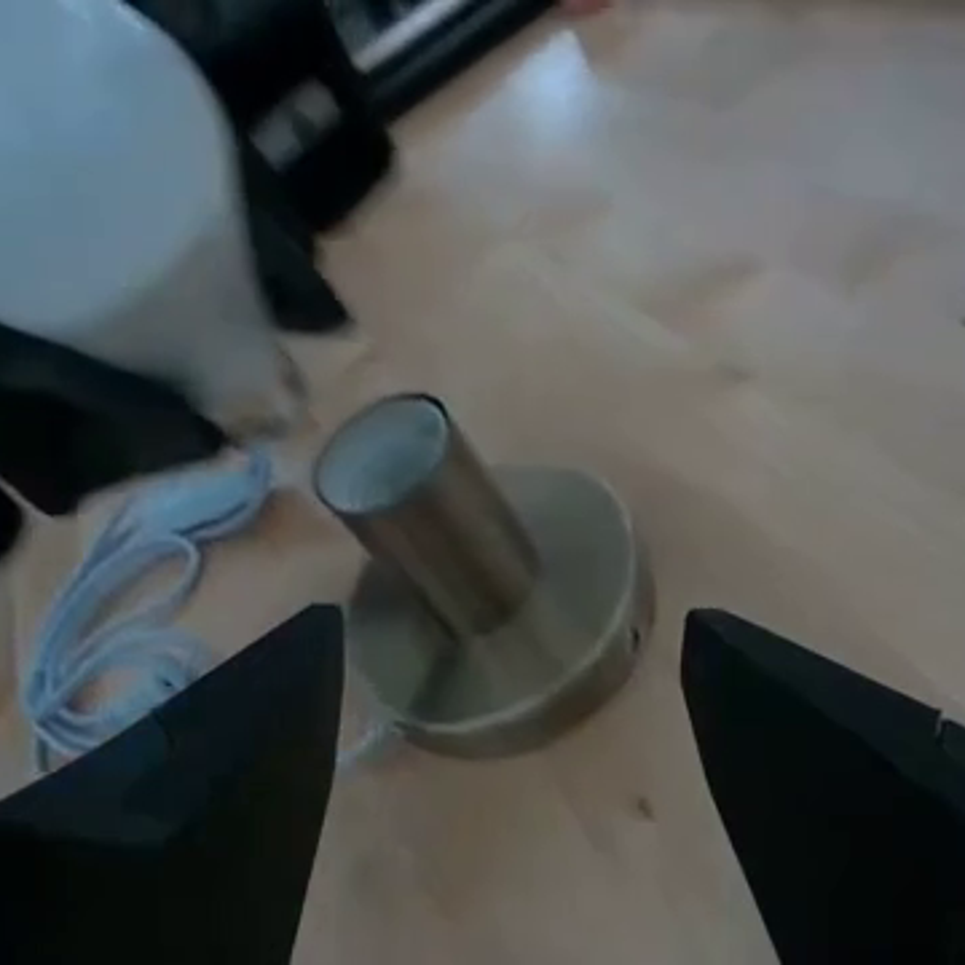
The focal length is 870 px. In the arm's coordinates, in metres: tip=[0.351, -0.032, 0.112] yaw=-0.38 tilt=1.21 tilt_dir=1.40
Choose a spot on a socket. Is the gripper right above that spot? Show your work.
Socket: at (489, 577)
Where the gripper would land: (752, 937)
Error right in the image ≈ -0.039 m
Error up in the image ≈ 0.087 m
Image right, in the arm's axes = (cos(yaw), sin(yaw)) = (cos(-0.38), sin(-0.38)) = (0.929, -0.371)
Image up, in the arm's axes = (-sin(yaw), cos(yaw)) = (0.371, 0.929)
Move = error right · image right + error up · image up = -0.039 · (0.929, -0.371) + 0.087 · (0.371, 0.929) = (-0.004, 0.095) m
Goal = tip + move = (0.351, -0.032) + (-0.004, 0.095) = (0.347, 0.063) m
Length of the move = √((-0.004)² + 0.095²) = 0.095 m
Lined up (within 0.02 m)? 0.095 ≥ 0.02, so no
